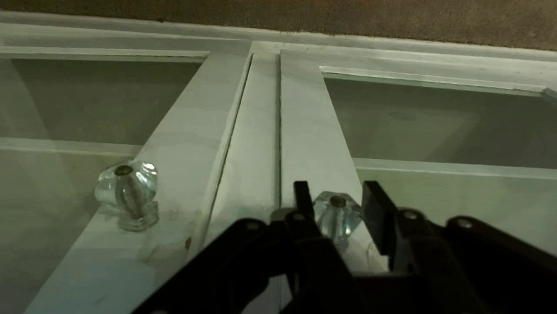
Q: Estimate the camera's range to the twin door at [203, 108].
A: 12.2 inches
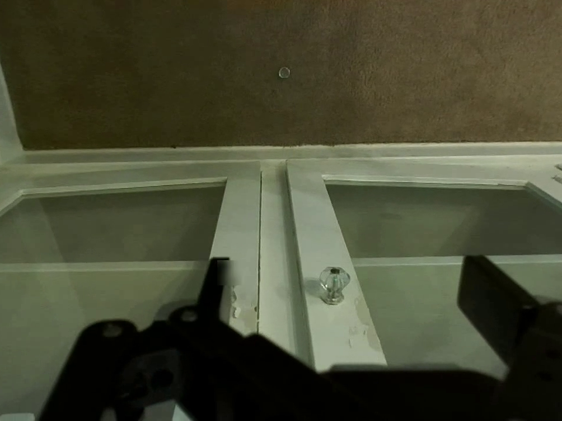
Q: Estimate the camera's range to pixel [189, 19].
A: 31.4 inches
